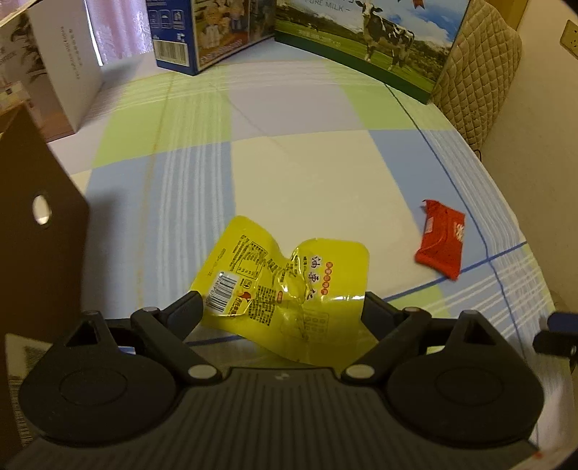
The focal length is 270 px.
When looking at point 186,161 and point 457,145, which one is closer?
point 186,161

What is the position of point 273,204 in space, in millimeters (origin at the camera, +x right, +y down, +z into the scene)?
(-7, -19, 210)

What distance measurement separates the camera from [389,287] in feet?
0.598

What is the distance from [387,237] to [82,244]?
0.805ft

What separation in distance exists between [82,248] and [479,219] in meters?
0.365

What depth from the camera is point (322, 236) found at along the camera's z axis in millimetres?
199

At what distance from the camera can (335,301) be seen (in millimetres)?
150

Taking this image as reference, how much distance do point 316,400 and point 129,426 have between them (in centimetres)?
4.1

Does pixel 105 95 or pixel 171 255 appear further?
pixel 105 95

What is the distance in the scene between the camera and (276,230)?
0.652 feet

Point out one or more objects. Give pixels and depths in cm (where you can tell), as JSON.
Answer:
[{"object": "white box", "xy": [61, 68]}, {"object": "green carton", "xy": [365, 39], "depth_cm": 29.4}, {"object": "crumpled snack packet", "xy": [285, 278]}, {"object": "checked tablecloth", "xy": [307, 173], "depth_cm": 22.8}]

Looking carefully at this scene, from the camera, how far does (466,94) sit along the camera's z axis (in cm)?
49.3

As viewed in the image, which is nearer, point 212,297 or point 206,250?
point 212,297

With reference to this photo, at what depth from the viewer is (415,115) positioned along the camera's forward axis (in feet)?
0.972

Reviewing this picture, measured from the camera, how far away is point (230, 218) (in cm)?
20.1

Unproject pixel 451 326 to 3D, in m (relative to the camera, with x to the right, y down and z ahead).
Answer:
(0.064, 0.036, 0.082)

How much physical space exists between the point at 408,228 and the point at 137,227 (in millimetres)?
220

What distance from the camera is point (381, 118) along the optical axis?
0.282m
